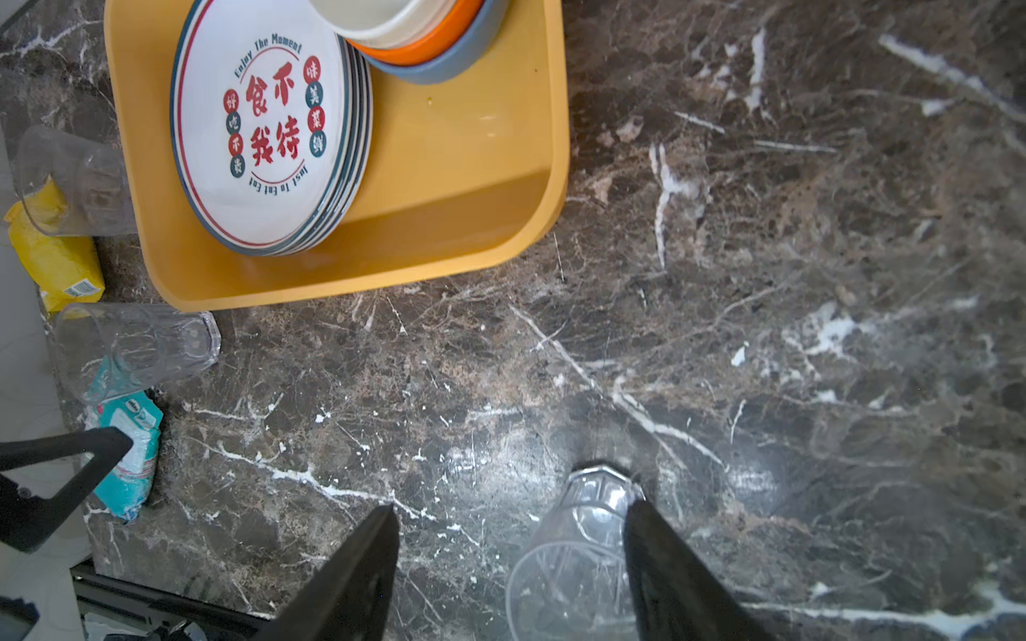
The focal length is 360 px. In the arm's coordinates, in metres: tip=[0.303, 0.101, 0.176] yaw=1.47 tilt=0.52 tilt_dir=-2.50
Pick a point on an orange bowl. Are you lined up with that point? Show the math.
Orange bowl: at (433, 45)
Spot straight below the gripper: (596, 373)
Error right in the image: about -0.085 m
Error up in the image: about 0.184 m
Image right, in the arm's axes = (cos(yaw), sin(yaw)) = (cos(1.47), sin(1.47)) = (0.101, 0.995)
Image up, in the arm's axes = (-sin(yaw), cos(yaw)) = (-0.995, 0.101)
Move = error right * image right + error up * image up = -0.085 * (0.101, 0.995) + 0.184 * (-0.995, 0.101) = (-0.192, -0.066) m
Goal = tip + move = (0.303, 0.101) + (-0.192, -0.066) = (0.111, 0.035) m
Length of the move = sqrt((-0.192)^2 + (-0.066)^2) = 0.203 m
Lined up (within 0.02 m)? 0.203 >= 0.02, so no
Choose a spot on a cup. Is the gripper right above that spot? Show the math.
Cup: at (126, 345)
Spot straight below the gripper: (596, 373)
Error right in the image: about -0.389 m
Error up in the image: about 0.010 m
Image right, in the arm's axes = (cos(yaw), sin(yaw)) = (cos(1.47), sin(1.47)) = (0.101, 0.995)
Image up, in the arm's axes = (-sin(yaw), cos(yaw)) = (-0.995, 0.101)
Move = error right * image right + error up * image up = -0.389 * (0.101, 0.995) + 0.010 * (-0.995, 0.101) = (-0.049, -0.386) m
Goal = tip + move = (0.303, 0.101) + (-0.049, -0.386) = (0.254, -0.285) m
Length of the move = sqrt((-0.049)^2 + (-0.386)^2) = 0.389 m
Lined up (within 0.02 m)? 0.389 >= 0.02, so no
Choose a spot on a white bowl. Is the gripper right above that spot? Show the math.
White bowl: at (375, 23)
Spot straight below the gripper: (596, 373)
Error right in the image: about -0.102 m
Error up in the image: about 0.184 m
Image right, in the arm's axes = (cos(yaw), sin(yaw)) = (cos(1.47), sin(1.47)) = (0.101, 0.995)
Image up, in the arm's axes = (-sin(yaw), cos(yaw)) = (-0.995, 0.101)
Move = error right * image right + error up * image up = -0.102 * (0.101, 0.995) + 0.184 * (-0.995, 0.101) = (-0.193, -0.083) m
Goal = tip + move = (0.303, 0.101) + (-0.193, -0.083) = (0.110, 0.018) m
Length of the move = sqrt((-0.193)^2 + (-0.083)^2) = 0.210 m
Lined up (within 0.02 m)? 0.210 >= 0.02, so no
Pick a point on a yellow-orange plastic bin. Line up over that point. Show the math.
Yellow-orange plastic bin: at (461, 196)
Spot straight below the gripper: (596, 373)
Error right in the image: about -0.098 m
Error up in the image: about 0.118 m
Image right, in the arm's axes = (cos(yaw), sin(yaw)) = (cos(1.47), sin(1.47)) = (0.101, 0.995)
Image up, in the arm's axes = (-sin(yaw), cos(yaw)) = (-0.995, 0.101)
Move = error right * image right + error up * image up = -0.098 * (0.101, 0.995) + 0.118 * (-0.995, 0.101) = (-0.127, -0.086) m
Goal = tip + move = (0.303, 0.101) + (-0.127, -0.086) = (0.176, 0.015) m
Length of the move = sqrt((-0.127)^2 + (-0.086)^2) = 0.153 m
Lined up before moving (within 0.02 m)? 0.153 >= 0.02, so no
